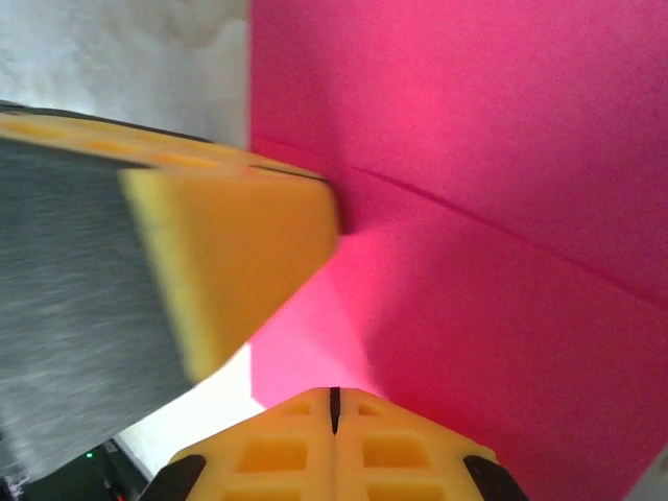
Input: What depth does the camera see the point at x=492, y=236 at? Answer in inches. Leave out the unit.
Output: 2.6
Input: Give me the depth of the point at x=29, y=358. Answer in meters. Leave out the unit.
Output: 0.060
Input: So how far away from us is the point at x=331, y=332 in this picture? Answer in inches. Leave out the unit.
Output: 4.1
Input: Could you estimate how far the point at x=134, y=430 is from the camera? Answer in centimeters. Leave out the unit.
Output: 29.2
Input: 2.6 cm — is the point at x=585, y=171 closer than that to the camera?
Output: No
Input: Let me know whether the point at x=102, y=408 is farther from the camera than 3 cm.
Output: Yes
